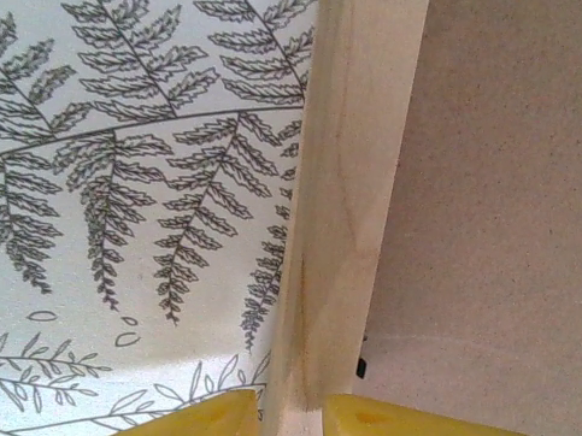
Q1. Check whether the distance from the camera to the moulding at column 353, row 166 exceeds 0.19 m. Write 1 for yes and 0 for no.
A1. 0

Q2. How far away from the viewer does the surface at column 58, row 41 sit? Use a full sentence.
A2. Relative to the camera, the surface at column 58, row 41 sits at a depth of 0.081 m.

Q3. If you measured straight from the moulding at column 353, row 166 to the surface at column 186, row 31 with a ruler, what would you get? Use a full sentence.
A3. Between the moulding at column 353, row 166 and the surface at column 186, row 31, the distance is 0.039 m.

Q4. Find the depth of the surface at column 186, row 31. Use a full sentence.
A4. In this image, the depth of the surface at column 186, row 31 is roughly 0.085 m.

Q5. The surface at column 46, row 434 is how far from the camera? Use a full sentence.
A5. From the lens, the surface at column 46, row 434 is about 0.101 m away.

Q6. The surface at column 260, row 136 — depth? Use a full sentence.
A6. The scene depth at the surface at column 260, row 136 is 0.093 m.

